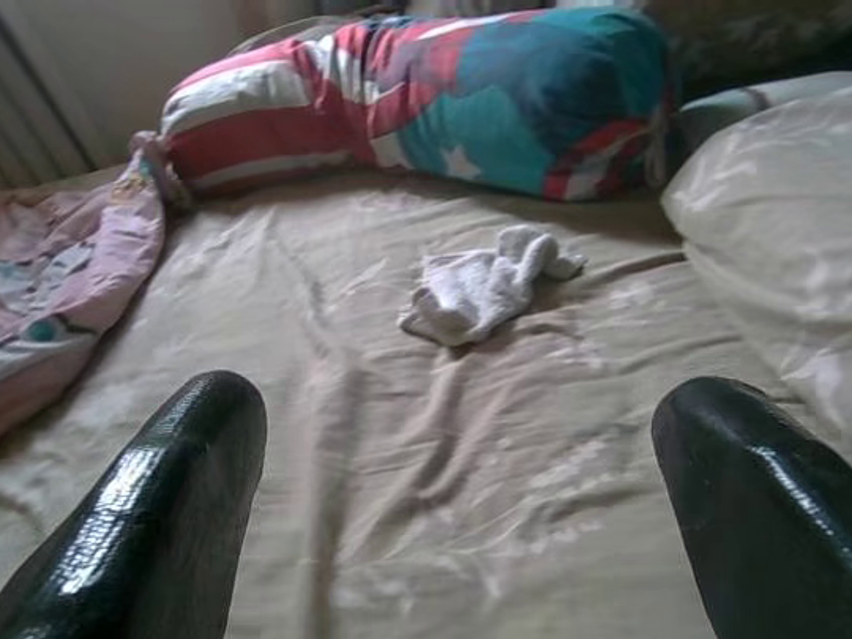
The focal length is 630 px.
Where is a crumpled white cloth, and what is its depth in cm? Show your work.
Position in the image: (483, 286)
Endpoints: (400, 317), (576, 255)
Apparent size = √((576 − 400)² + (317 − 255)²) = 187 px
Real size ≈ 19.2 cm
Depth = focal length × real size / apparent size = 630 × 19.2 / 187 = 64.7 cm
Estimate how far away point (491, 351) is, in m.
0.585
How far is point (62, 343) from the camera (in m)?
0.720
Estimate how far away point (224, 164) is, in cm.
101.2
